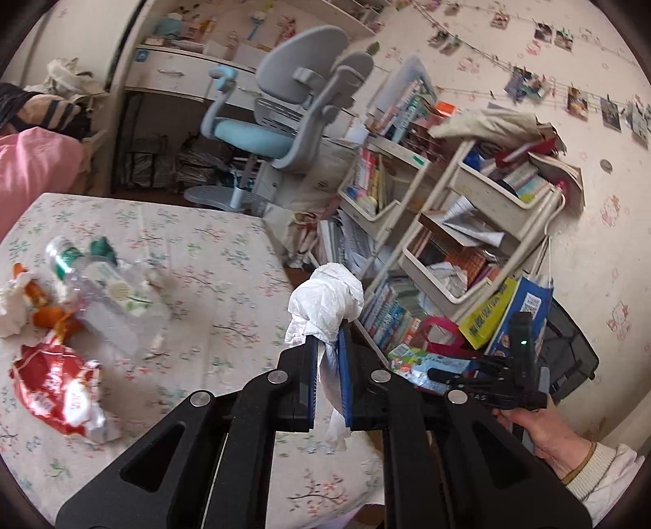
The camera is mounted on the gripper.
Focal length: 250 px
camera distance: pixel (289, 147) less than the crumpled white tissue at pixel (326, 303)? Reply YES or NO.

NO

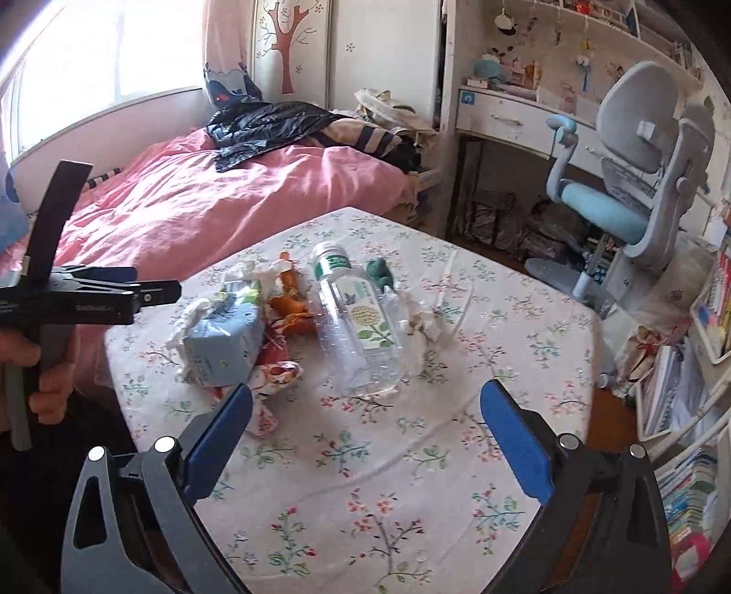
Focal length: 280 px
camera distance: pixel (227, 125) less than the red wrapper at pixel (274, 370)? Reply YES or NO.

NO

